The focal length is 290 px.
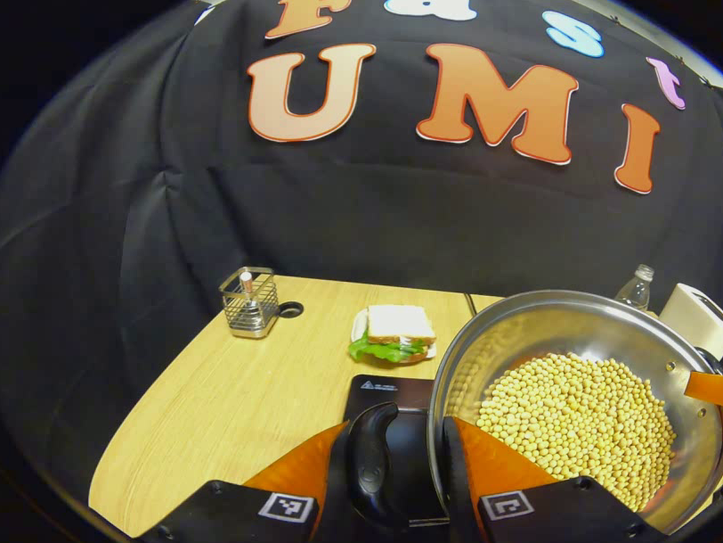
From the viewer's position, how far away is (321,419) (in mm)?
323

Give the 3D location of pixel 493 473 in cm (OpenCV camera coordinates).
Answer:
(4.6, 8.2, 7.0)

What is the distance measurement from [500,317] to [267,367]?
362 mm

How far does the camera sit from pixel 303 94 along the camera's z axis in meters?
0.536

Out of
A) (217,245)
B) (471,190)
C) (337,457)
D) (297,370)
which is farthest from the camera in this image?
(217,245)

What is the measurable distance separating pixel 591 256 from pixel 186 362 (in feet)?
3.197

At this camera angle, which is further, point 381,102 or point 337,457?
point 381,102

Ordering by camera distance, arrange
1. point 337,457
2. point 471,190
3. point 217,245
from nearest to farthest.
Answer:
point 337,457 → point 471,190 → point 217,245

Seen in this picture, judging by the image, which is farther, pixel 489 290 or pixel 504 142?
pixel 489 290

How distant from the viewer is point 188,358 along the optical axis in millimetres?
417

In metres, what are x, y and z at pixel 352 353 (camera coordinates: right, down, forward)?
(-0.017, 0.147, 0.434)

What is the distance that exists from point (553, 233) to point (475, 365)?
1.934 feet

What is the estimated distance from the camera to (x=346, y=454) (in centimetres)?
9.9

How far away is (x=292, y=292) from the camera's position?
662 millimetres

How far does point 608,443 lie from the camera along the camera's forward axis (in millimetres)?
117

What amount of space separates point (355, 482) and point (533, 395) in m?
0.173

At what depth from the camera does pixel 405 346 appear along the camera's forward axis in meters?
0.422

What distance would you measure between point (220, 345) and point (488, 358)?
454 mm

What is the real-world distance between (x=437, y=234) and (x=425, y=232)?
3.0 centimetres

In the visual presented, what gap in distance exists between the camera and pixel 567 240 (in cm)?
58.5

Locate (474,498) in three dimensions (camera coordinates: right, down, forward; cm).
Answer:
(3.3, 8.1, 5.7)

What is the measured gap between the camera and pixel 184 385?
35.5cm

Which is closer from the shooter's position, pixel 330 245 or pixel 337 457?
pixel 337 457
